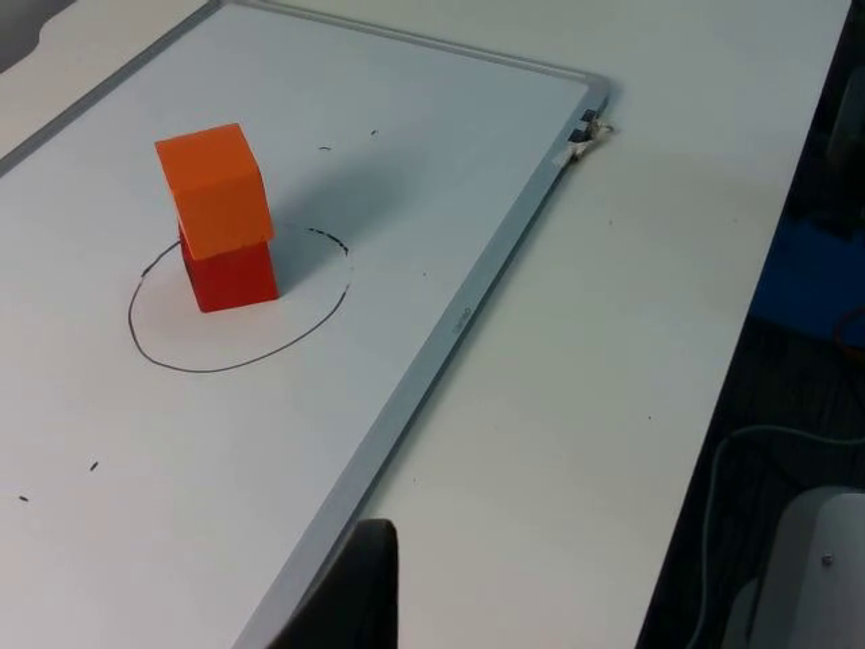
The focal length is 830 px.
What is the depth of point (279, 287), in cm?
53.9
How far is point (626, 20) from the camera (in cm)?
76.5
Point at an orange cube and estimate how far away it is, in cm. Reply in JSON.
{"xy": [208, 165], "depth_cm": 46.1}
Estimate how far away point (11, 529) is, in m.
0.43
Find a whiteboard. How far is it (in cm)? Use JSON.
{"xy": [184, 476], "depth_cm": 45.0}
